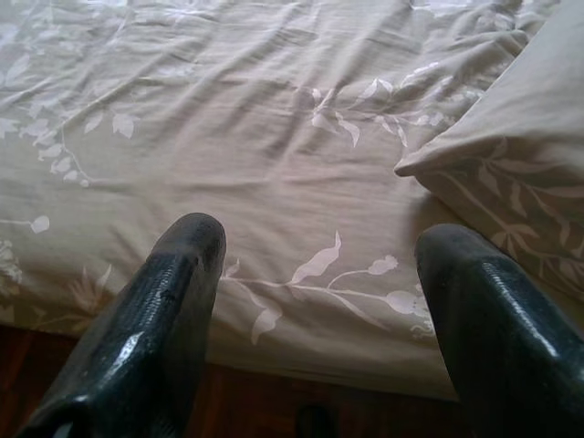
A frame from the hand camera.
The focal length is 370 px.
Quick one: depth of the pillow at <511, 163>? Reply in plain English.
The distance from the camera to the pillow at <511, 163> is 0.302 m.
For this image, determine the depth of the spot at <58, 262>. Reply in plain English.
The picture puts the spot at <58, 262> at a depth of 0.384 m.
Looking at this photo, what's the depth of the spot at <83, 265>? Reply in plain English.
The spot at <83, 265> appears at a camera distance of 0.381 m.
Camera-to-spot at <163, 88> range? Reply in plain English.
Along the camera's viewing axis, the spot at <163, 88> is 0.459 m out.
Where along the depth axis is the spot at <531, 50>, counting from the camera? Reply in plain English.
The distance from the camera to the spot at <531, 50> comes out to 0.369 m.
